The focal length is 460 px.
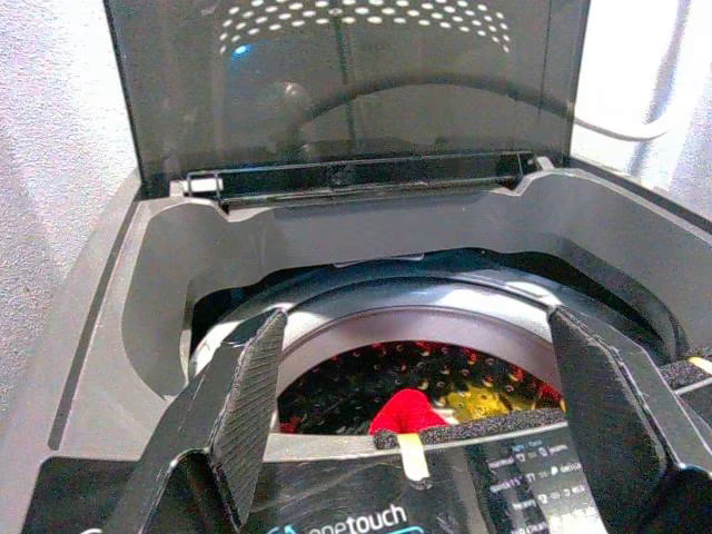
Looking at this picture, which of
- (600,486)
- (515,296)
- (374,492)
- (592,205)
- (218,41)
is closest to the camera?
(600,486)

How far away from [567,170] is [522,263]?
12.0 cm

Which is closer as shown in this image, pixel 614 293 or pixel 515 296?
pixel 614 293

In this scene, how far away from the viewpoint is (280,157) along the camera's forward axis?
1.476ft

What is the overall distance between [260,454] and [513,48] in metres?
0.483

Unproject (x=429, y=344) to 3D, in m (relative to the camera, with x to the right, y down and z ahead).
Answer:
(0.100, 0.112, 0.658)

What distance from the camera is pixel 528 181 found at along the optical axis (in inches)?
18.98

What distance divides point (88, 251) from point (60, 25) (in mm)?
339

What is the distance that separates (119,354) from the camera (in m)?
0.236

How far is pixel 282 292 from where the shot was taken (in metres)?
0.520

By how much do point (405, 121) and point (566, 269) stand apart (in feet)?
0.794

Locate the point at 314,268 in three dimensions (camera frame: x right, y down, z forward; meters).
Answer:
(-0.055, 0.002, 0.536)

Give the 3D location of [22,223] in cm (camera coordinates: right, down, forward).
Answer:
(-38.7, -5.0, 51.5)

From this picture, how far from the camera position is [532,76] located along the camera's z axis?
18.70 inches

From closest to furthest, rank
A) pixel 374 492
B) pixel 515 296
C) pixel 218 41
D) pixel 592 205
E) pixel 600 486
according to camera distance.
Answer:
pixel 600 486
pixel 374 492
pixel 218 41
pixel 592 205
pixel 515 296

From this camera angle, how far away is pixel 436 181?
485 mm

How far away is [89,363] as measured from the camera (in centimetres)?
23.0

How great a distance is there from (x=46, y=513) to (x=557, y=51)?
0.541 m

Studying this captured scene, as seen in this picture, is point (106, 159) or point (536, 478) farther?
point (106, 159)

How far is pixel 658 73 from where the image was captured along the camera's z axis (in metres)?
0.712

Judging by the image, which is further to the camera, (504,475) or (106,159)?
(106,159)

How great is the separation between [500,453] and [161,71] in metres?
0.387

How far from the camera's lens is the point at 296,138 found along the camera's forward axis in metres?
0.447
